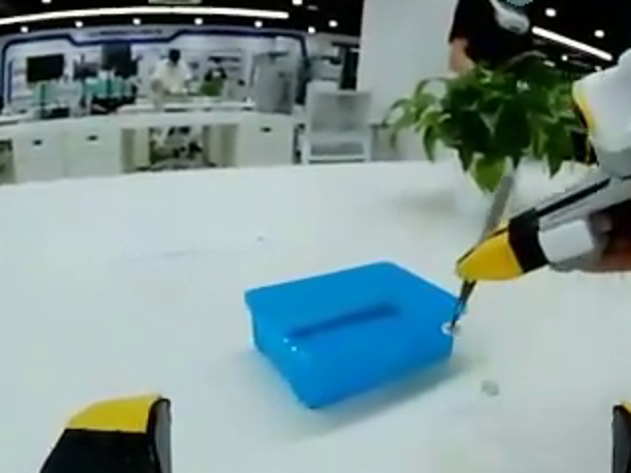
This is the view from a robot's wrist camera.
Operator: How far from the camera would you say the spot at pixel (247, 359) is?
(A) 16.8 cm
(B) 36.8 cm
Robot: B
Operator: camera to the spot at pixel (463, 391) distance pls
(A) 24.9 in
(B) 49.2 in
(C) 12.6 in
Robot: C
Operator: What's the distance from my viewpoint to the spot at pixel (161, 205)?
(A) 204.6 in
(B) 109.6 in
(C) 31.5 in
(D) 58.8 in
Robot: C
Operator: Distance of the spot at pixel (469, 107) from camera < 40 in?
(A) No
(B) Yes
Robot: B
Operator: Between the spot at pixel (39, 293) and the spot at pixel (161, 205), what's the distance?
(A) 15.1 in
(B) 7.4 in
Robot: A
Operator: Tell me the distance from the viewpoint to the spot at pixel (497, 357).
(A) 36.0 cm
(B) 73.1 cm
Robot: A
